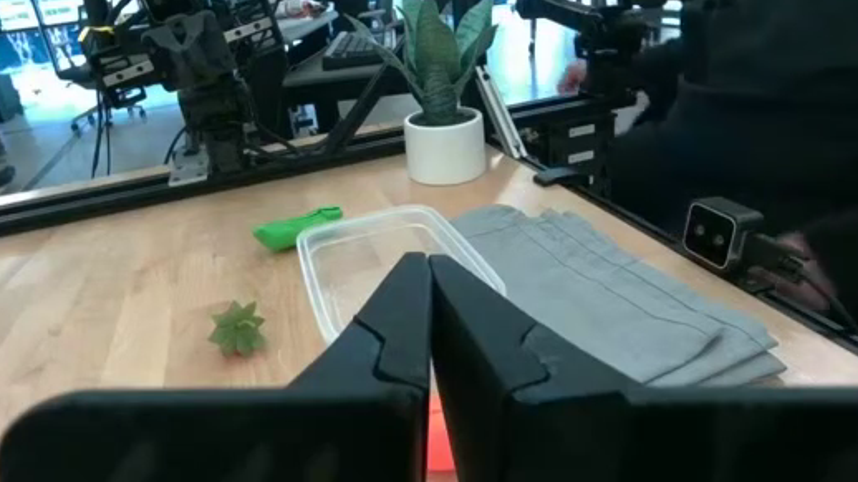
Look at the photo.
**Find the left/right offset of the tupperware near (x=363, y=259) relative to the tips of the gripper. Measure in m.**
Left: 0.029 metres.

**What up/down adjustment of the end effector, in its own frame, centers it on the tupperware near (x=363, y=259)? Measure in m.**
Down: 0.166 metres.

